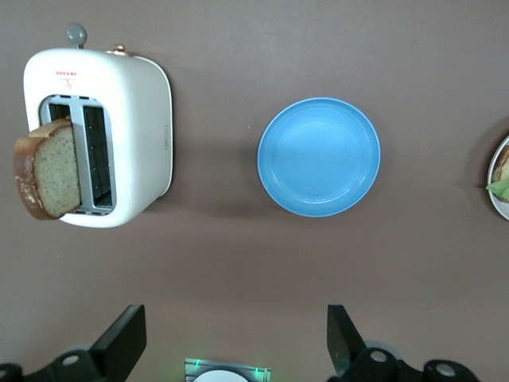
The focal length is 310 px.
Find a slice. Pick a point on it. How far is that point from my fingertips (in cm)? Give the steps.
Where the fingertips would meet: pixel (237, 311), depth: about 16.4 cm
Slice: pixel (44, 154), depth: about 33.1 cm
Ahead = object depth - fingertip depth = 33.1 - 16.4 = 16.7 cm
Right of the fingertips: about -22.0 cm
Down from the fingertips: about -10.5 cm
Straight-line distance = sqrt(ahead^2 + right^2 + down^2) = sqrt(16.7^2 + (-22.0)^2 + (-10.5)^2) = 29.5 cm
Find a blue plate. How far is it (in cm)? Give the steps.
Position in the image: (319, 150)
Edge pixels: (258, 157), (379, 157)
Apparent span = 379 - 258 = 121 px
Real span: about 19.7 cm
Depth = focal length * real span / apparent span = 310 * 19.7 / 121 = 50.5 cm
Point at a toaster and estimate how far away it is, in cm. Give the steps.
Position in the image: (114, 93)
Edge pixels: (93, 51), (111, 226)
Apparent span = sqrt((111 - 93)^2 + (226 - 51)^2) = 176 px
Real span: about 21.4 cm
Depth = focal length * real span / apparent span = 310 * 21.4 / 176 = 37.7 cm
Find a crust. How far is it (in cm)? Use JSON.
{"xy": [25, 149], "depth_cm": 31.4}
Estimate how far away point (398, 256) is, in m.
0.58
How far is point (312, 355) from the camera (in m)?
0.67
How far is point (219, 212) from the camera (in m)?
0.57
